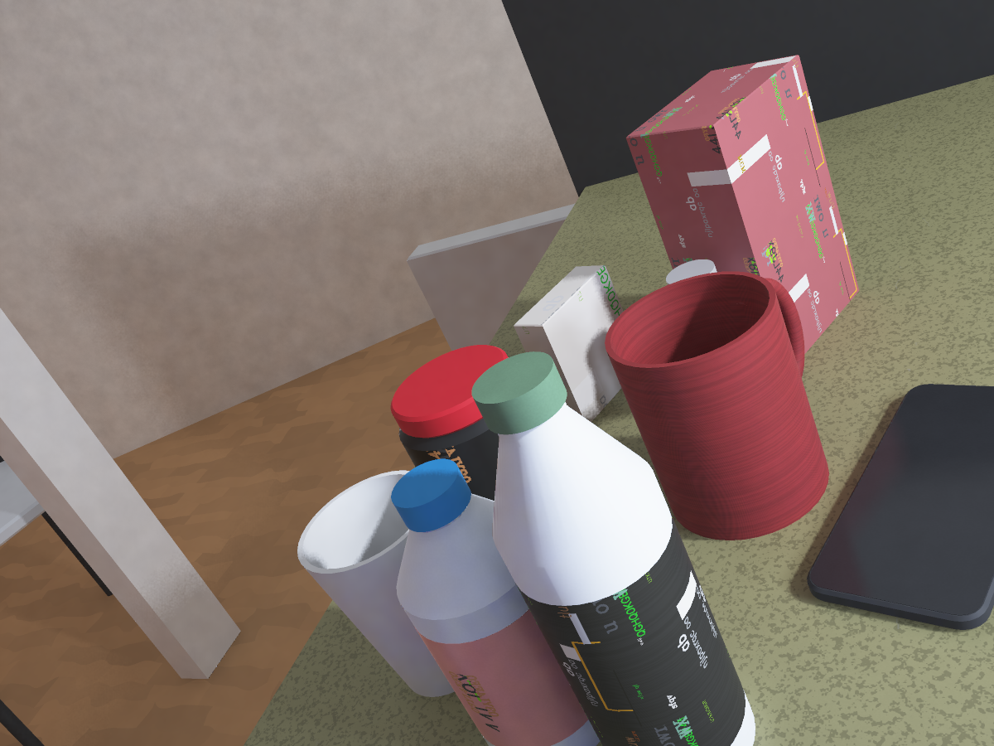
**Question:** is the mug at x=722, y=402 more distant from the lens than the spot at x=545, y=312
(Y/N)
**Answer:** N.

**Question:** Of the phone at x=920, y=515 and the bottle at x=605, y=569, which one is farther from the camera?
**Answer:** phone

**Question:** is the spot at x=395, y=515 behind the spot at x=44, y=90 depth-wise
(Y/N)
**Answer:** N.

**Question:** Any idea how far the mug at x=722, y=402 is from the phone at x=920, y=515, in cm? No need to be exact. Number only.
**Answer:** 11

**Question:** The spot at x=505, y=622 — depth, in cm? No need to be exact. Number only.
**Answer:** 37

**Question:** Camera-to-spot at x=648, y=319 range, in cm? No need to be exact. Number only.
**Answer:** 50

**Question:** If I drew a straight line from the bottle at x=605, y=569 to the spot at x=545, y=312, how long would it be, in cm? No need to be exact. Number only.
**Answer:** 31

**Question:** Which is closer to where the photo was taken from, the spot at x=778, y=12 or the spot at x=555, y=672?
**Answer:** spot at x=555, y=672

